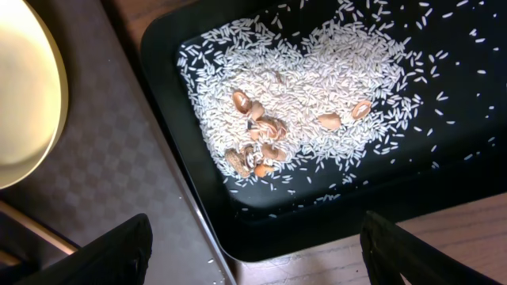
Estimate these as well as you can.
Can you confirm the black tray near <410, 189> lies to the right of the end effector?
Answer:
yep
Given the gripper's current pointing direction, how far ahead of the fingertips is the black tray near <410, 189>? A rough figure will do.
Answer:
4 inches
